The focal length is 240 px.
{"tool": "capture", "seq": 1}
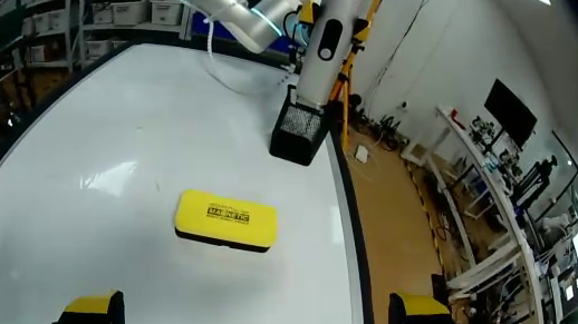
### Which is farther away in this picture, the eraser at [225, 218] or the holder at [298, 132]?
the holder

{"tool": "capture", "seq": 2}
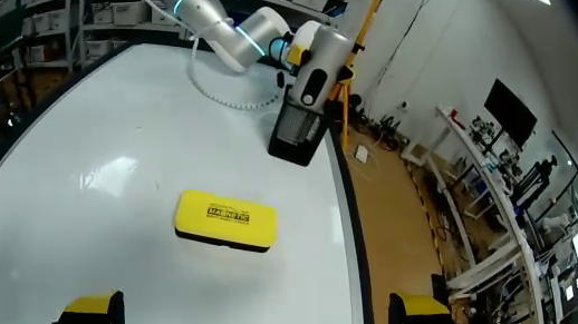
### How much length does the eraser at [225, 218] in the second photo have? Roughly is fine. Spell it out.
one hundred fifteen millimetres

